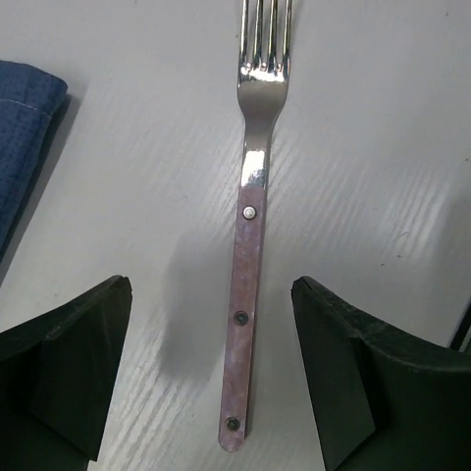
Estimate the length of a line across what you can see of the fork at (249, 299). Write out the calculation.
Real size ≈ 17.6 cm
Endpoints: (241, 444), (264, 55)
Apparent size = √((264 − 241)² + (444 − 55)²) = 390 px
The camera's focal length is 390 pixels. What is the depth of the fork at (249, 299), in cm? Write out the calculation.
Distance = focal length × real size / apparent size = 390 × 17.6 / 390 = 17.6 cm
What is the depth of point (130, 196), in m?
0.186
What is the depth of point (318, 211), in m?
0.172
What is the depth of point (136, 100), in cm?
19.0
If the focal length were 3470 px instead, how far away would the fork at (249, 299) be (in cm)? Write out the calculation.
Distance = focal length × real size / apparent size = 3470 × 17.6 / 390 = 156.6 cm
